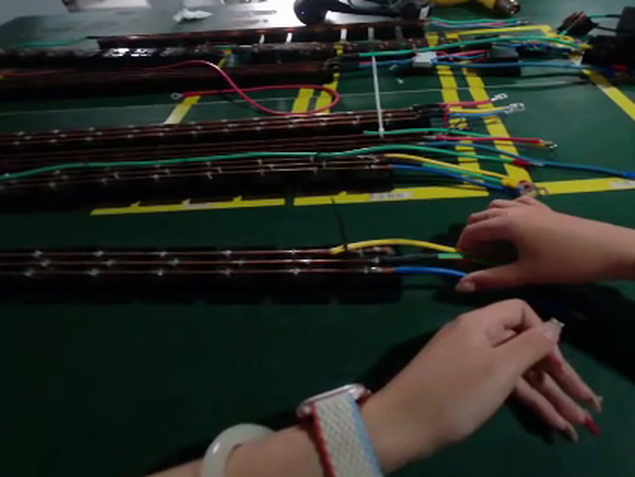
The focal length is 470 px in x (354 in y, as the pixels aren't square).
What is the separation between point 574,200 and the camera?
0.437 m

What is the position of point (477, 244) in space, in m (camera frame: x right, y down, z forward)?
(0.122, 0.007, 0.370)

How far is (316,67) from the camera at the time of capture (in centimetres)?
66.7

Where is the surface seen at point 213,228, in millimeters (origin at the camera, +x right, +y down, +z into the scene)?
(-94, -16, 473)

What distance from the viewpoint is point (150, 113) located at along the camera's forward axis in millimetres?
650

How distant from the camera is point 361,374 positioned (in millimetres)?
361

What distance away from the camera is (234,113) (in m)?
0.619

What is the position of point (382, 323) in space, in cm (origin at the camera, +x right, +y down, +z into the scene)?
(4.9, 7.7, 38.7)

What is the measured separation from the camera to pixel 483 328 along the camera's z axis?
310 mm

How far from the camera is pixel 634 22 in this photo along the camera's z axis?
0.641 meters

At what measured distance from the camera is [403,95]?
2.058 ft

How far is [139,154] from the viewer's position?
0.534 meters
